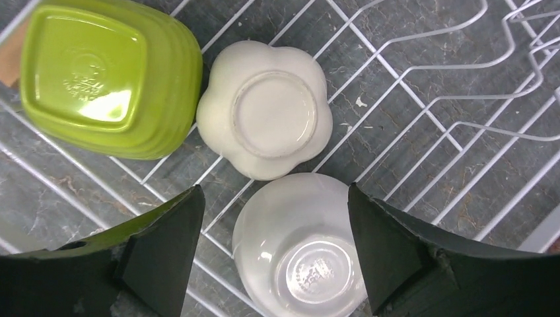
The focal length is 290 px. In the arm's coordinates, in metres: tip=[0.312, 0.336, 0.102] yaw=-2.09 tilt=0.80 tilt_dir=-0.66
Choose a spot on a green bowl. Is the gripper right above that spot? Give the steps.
Green bowl: at (111, 61)
Spot straight below the gripper: (267, 179)
Gap right in the image ≈ -0.085 m
Gap up in the image ≈ 0.068 m
Image right, in the arm's axes = (cos(yaw), sin(yaw)) = (cos(-2.09), sin(-2.09)) = (-0.496, -0.868)
Image up, in the arm's axes = (-sin(yaw), cos(yaw)) = (0.868, -0.496)
Move = gap right × image right + gap up × image up = -0.085 × (-0.496, -0.868) + 0.068 × (0.868, -0.496) = (0.101, 0.040) m
Target = tip + move = (0.312, 0.336) + (0.101, 0.040) = (0.413, 0.376) m
Length of the move = √(0.101² + 0.040²) = 0.109 m
Lined up (within 0.02 m)? 0.109 ≥ 0.02, so no
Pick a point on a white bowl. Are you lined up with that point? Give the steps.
White bowl: at (263, 112)
Spot straight below the gripper: (267, 179)
Gap right in the image ≈ -0.003 m
Gap up in the image ≈ 0.042 m
Image right, in the arm's axes = (cos(yaw), sin(yaw)) = (cos(-2.09), sin(-2.09)) = (-0.496, -0.868)
Image up, in the arm's axes = (-sin(yaw), cos(yaw)) = (0.868, -0.496)
Move = gap right × image right + gap up × image up = -0.003 × (-0.496, -0.868) + 0.042 × (0.868, -0.496) = (0.038, -0.018) m
Target = tip + move = (0.312, 0.336) + (0.038, -0.018) = (0.350, 0.318) m
Length of the move = √(0.038² + (-0.018)²) = 0.042 m
Lined up (within 0.02 m)? 0.042 ≥ 0.02, so no
